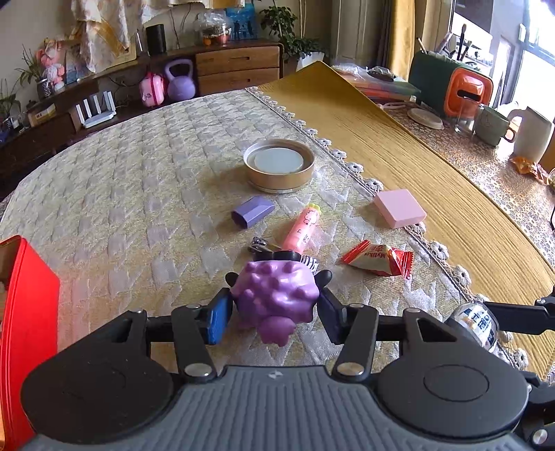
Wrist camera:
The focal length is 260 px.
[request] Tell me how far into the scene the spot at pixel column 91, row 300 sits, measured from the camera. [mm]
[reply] approx. 174 millimetres
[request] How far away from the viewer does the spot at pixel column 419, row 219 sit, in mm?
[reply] approx. 227 millimetres
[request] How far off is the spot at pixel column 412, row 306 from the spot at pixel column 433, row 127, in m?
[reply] approx. 0.417 metres
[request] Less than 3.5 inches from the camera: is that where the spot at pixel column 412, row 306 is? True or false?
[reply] false
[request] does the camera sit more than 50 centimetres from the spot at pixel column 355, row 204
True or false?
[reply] false
